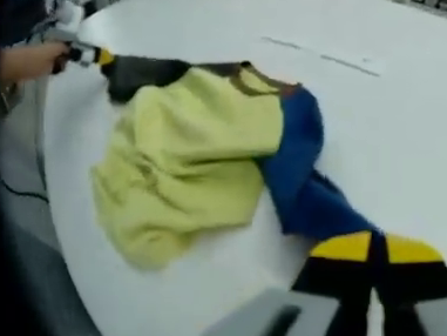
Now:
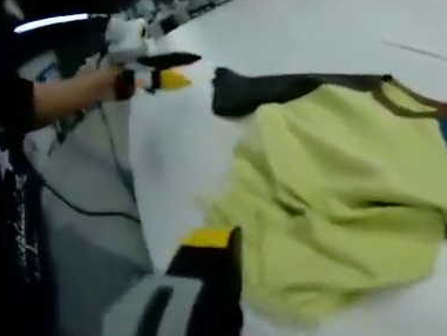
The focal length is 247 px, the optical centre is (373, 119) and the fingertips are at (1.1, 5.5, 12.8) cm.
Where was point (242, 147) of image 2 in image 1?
[122, 123]
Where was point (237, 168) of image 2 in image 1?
[114, 140]
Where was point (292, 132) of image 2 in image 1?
[160, 108]
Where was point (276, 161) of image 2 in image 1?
[138, 131]
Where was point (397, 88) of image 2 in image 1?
[252, 73]
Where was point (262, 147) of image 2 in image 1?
[133, 121]
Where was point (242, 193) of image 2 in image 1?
[117, 160]
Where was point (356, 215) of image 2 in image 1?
[189, 171]
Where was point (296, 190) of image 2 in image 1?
[146, 153]
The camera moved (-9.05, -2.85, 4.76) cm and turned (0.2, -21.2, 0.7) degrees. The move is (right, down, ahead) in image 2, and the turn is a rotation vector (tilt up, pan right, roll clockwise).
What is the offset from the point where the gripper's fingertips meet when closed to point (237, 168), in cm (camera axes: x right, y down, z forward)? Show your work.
In image 1: (114, 140)
Lens distortion: noticeable, but triangulation still works here
Corrected for the turn = (114, 140) rotated by (-0.2, 21.2, -0.7) degrees = (257, 138)
Parallax in y = 138 − 168 = -30 px
Pixels from centre = 138 − 119 = 19 px
Depth = (focal length × move down − pixels from centre × move ahead) / parallax = (247 × (-2.85) − 19 × 4.76) / (-30) = (-703.95 − 90.44) / (-30) = -794.39 / (-30) = 26.5 cm
Right of the camera ≈ -16.5 cm
Down from the camera ≈ 6.0 cm
From the fingertips = (right, down, depth) − fingertips = (-16.5, 6.0, 26.5) − (1.1, 5.5, 12.8) = (-17.6, 0.5, 13.7) cm
Between the fingers? no
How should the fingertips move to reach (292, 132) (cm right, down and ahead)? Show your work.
In image 1: (160, 108)
Lens distortion: too large to triangulate
Depth by eye ≈ 30.3 cm
Right of the camera ≈ -10.2 cm
Down from the camera ≈ 1.6 cm
From the fingertips = (right, down, depth) − fingertips = (-10.2, 1.6, 30.3) − (1.1, 5.5, 12.8) = (-11.3, -3.9, 17.5) cm
Between the fingers? no
